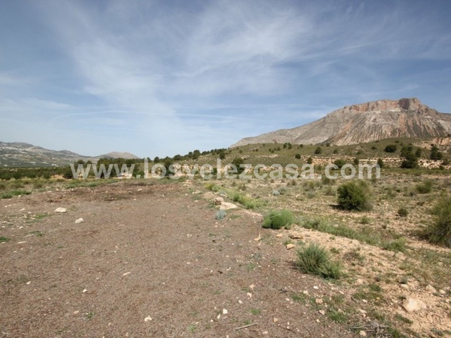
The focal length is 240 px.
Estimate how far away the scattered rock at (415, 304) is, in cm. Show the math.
Endpoints: (402, 303), (425, 308)
Physical size ≈ 36.9 cm
Size in pixels = √((425 − 402)² + (308 − 303)²) = 24 px
Distance = focal length × physical size / size in pixels = 240 × 36.9 / 24 = 369.0 cm
